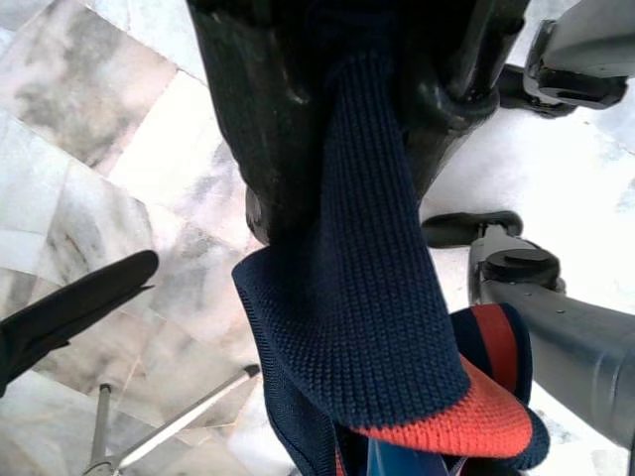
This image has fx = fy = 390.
Please give distance of the point at (240, 376) from the point at (217, 439). Measure in meters. Roughly is fine. Around 0.23 m, point to point.
Calculate the distance from the point at (47, 286) to the point at (569, 130). Measure in meters. Roughly is fine. About 1.18 m.
the camera and the point at (569, 130) more than 2 m apart? Reply YES or NO. NO
